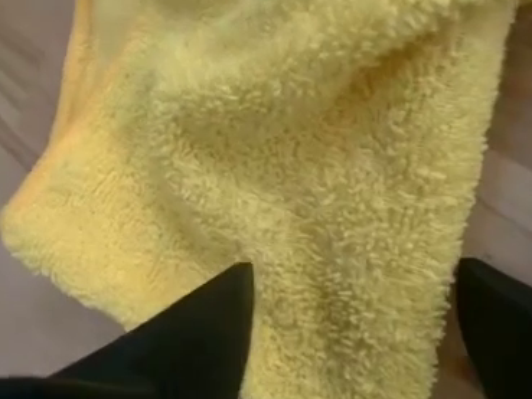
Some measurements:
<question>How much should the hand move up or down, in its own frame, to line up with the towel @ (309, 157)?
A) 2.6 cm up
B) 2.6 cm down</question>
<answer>A) 2.6 cm up</answer>
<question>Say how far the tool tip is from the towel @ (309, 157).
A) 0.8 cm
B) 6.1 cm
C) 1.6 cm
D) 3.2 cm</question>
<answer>D) 3.2 cm</answer>
